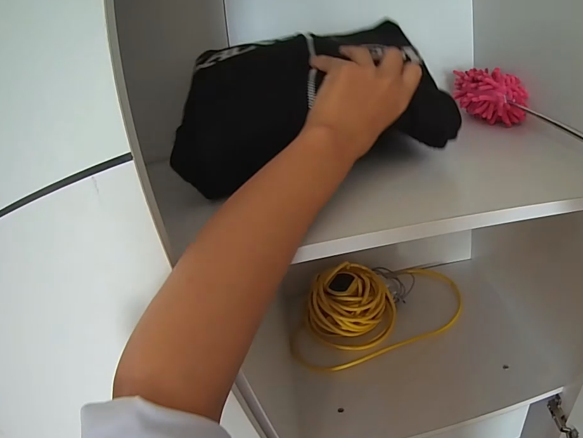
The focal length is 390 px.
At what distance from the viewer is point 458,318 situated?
0.594 meters

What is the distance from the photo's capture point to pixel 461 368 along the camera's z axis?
1.622 feet

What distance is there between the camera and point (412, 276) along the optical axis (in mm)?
678

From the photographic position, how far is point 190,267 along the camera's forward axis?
20.3cm

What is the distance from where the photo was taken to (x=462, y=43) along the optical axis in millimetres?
554

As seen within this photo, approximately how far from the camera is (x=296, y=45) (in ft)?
1.318

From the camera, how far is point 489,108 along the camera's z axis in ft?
1.472

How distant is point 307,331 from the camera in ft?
2.100

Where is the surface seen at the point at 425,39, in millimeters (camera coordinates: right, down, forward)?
(194, -301, 564)

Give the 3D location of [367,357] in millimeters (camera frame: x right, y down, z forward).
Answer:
(113, 215, 568)

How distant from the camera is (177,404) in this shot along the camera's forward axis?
6.36 inches

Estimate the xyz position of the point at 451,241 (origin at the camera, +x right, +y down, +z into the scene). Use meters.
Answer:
(0.324, 0.043, 0.741)
